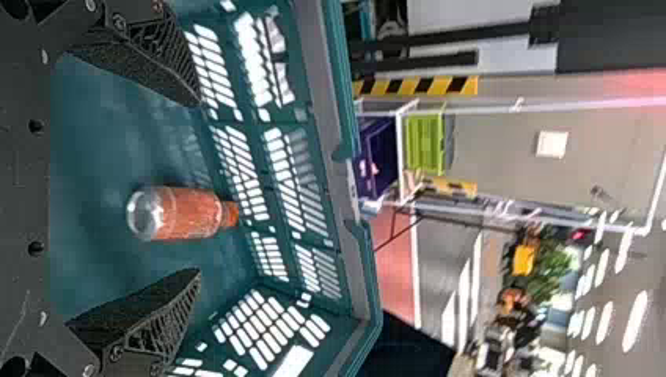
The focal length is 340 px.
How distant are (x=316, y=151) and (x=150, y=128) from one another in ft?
0.708

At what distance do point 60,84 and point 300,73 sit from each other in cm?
24.2

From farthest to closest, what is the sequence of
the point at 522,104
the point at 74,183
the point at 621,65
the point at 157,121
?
the point at 522,104, the point at 621,65, the point at 157,121, the point at 74,183

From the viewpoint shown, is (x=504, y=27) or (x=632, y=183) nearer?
(x=504, y=27)

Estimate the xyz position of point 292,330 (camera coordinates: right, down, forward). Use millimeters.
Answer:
(-57, 205, 485)

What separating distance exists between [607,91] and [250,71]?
1.818m

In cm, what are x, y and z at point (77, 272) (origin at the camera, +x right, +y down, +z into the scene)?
(-28.2, 9.5, 37.2)

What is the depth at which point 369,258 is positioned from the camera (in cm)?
41.7

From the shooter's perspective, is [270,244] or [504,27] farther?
[504,27]

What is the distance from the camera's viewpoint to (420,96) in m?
2.021

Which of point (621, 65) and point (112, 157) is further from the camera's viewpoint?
point (621, 65)

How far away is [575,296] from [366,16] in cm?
759.6

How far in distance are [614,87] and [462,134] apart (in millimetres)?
721

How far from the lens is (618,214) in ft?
5.579

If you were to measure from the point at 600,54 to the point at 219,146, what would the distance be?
112.4 centimetres

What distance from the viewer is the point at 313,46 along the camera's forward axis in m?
0.315

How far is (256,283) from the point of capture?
587mm

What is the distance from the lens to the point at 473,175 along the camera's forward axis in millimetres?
2085

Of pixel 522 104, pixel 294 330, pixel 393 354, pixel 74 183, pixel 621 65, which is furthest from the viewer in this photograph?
pixel 393 354

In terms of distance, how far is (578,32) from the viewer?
3.066 ft

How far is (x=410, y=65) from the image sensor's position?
1351 mm

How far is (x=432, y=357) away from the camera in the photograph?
7.823 feet

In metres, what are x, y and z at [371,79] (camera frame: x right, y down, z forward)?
(0.252, -0.711, 2.241)
